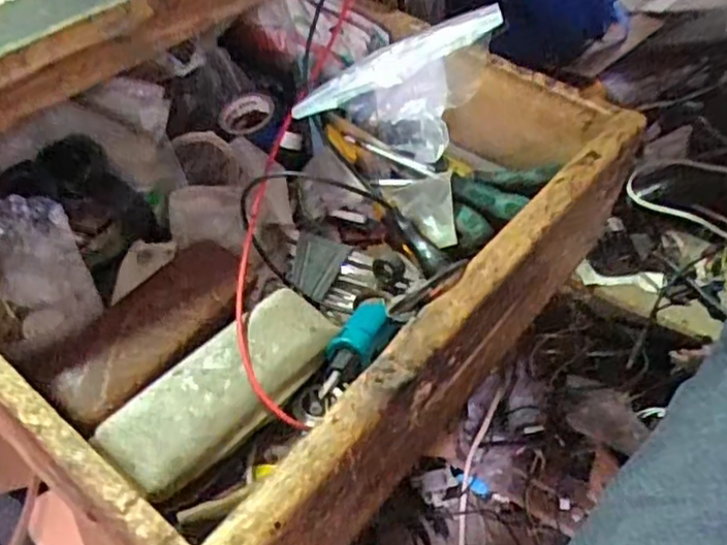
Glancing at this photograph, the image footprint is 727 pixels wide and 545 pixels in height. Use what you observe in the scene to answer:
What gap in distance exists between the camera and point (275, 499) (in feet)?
0.92

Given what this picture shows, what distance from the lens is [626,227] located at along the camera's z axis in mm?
751

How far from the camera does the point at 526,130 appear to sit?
20.57 inches

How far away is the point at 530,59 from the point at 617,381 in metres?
0.44

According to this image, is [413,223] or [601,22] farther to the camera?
[601,22]

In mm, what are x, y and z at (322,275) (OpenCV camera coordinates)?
(-29, 2, 492)

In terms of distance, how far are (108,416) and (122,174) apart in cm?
16.6

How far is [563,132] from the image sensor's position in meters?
0.50

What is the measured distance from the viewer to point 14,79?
341 millimetres

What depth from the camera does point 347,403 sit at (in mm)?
311

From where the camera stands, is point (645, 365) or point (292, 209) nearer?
point (292, 209)

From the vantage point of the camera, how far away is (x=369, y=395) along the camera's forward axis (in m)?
0.32

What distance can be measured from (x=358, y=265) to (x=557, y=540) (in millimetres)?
654

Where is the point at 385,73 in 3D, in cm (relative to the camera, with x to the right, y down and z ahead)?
(1.4, -13.1, 46.0)

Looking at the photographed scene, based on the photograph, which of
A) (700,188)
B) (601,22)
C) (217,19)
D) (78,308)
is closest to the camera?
(78,308)

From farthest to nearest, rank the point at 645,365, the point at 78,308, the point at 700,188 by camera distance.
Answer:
1. the point at 645,365
2. the point at 700,188
3. the point at 78,308

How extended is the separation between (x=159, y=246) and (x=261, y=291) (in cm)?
7.8

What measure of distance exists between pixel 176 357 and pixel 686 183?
586 millimetres

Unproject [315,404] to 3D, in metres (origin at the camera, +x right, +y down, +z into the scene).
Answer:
(-0.028, 0.078, 0.411)

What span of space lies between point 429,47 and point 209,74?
0.17 m

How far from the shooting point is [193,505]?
1.163 ft

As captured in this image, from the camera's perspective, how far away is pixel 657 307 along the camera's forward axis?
72.9 centimetres
